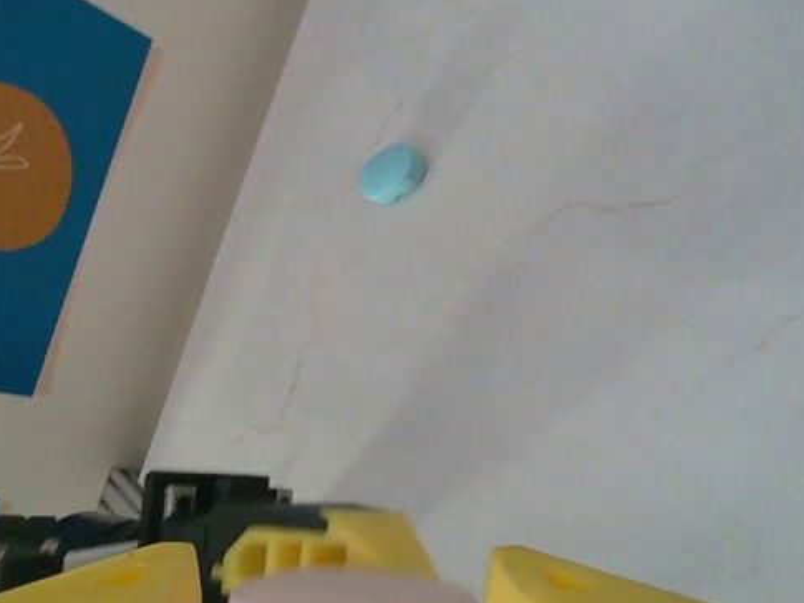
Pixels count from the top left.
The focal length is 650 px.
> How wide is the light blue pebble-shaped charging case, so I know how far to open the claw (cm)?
6.2 centimeters
